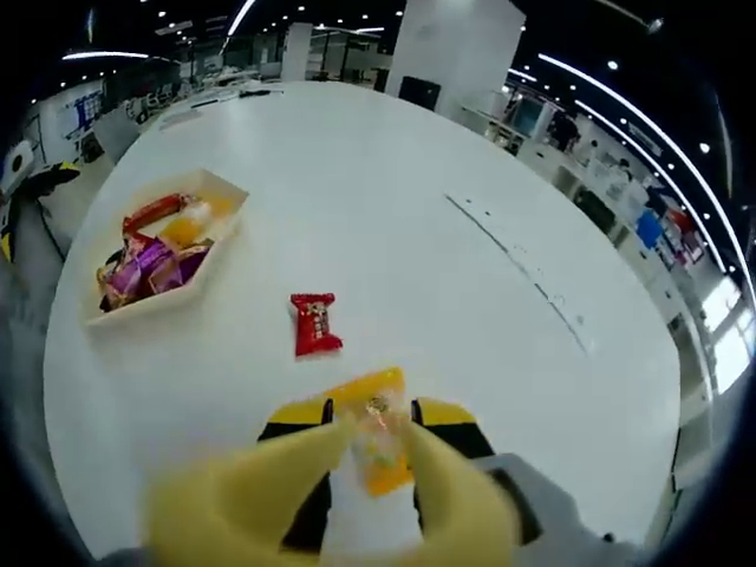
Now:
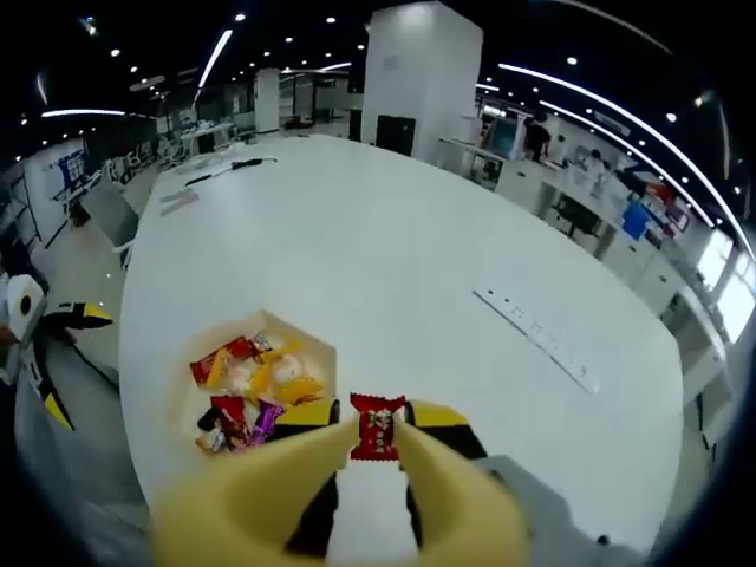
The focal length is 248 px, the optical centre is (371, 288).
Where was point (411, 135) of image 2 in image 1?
[434, 99]
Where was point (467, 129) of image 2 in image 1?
[491, 102]
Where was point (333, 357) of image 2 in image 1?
[243, 199]
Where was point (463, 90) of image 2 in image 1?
[496, 69]
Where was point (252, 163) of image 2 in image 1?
[260, 93]
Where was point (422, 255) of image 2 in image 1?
[396, 159]
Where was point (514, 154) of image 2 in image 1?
[535, 134]
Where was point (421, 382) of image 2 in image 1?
[343, 252]
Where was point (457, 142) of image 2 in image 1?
[481, 113]
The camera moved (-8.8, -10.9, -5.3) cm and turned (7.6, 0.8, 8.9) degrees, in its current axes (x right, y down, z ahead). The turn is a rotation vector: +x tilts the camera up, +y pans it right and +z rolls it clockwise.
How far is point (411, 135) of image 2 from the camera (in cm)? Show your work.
Same point in image 1: (434, 99)
Lens distortion: too large to triangulate
Depth by eye ≈ 228.1 cm
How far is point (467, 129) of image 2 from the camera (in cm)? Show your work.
Same point in image 1: (491, 102)
Lens distortion: too large to triangulate
Depth by eye ≈ 194.9 cm
